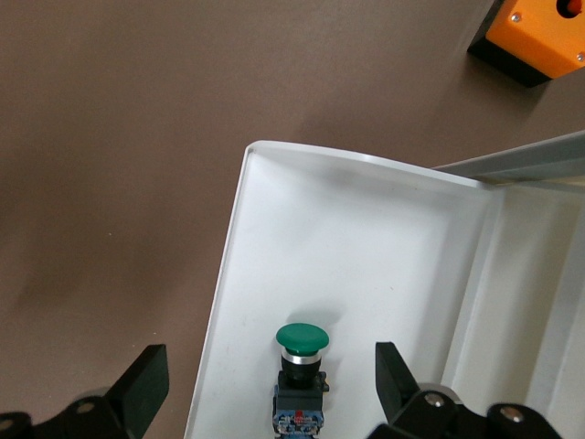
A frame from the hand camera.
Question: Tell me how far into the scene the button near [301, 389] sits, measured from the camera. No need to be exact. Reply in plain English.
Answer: Looking through the camera, the button near [301, 389] is about 10in away.

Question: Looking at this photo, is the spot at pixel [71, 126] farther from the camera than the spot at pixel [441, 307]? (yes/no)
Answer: yes

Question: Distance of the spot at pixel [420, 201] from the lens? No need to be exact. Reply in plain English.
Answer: The distance between the camera and the spot at pixel [420, 201] comes out to 11in.

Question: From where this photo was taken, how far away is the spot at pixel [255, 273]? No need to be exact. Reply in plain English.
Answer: From the viewpoint of this photo, the spot at pixel [255, 273] is 11in away.

